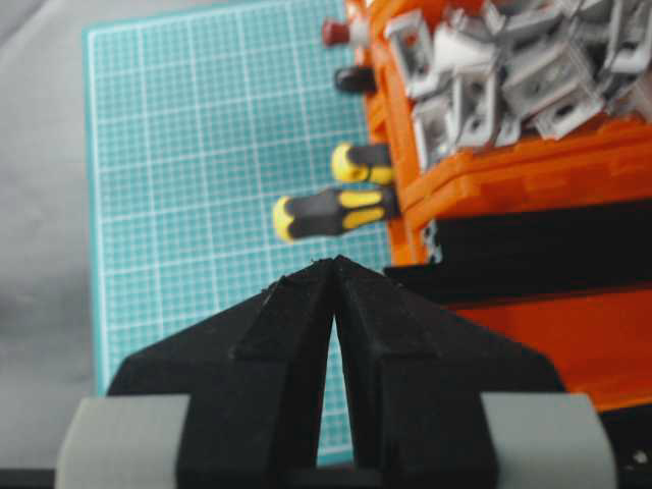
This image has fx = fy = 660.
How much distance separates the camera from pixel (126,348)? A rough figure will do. Around 561 millimeters.
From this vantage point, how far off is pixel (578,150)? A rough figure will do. Roughly 281 millimeters from the viewpoint.
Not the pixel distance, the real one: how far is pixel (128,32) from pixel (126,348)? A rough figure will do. approx 307 millimeters
